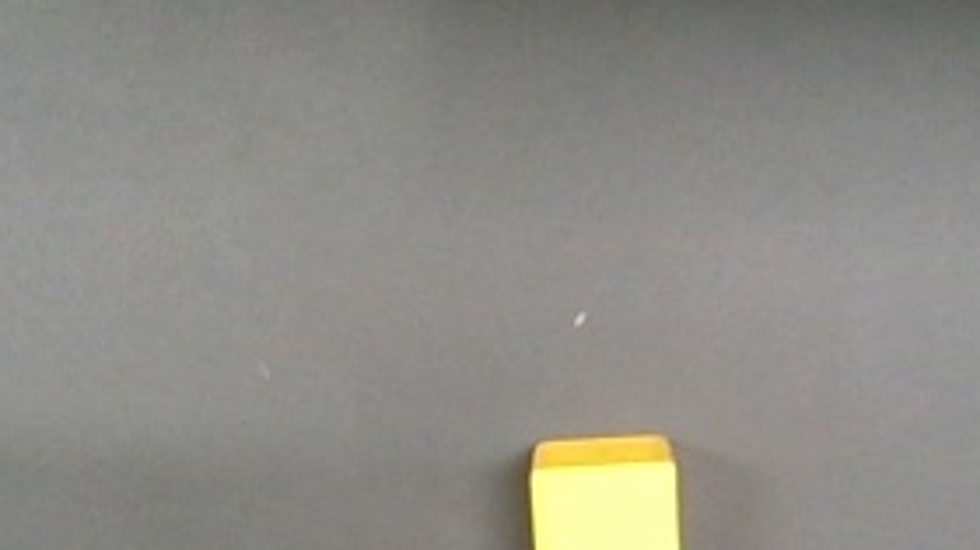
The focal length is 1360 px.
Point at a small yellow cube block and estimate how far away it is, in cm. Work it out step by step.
Position in the image: (607, 502)
Endpoints: (532, 524), (675, 516)
Size in the image = sqrt((675 - 532)^2 + (524 - 516)^2) = 143 px
Real size: about 5.0 cm
Depth = focal length * real size / size in the image = 1360 * 5.0 / 143 = 47.6 cm
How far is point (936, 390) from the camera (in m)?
0.52
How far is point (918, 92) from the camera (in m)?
0.49
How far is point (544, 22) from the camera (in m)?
0.49
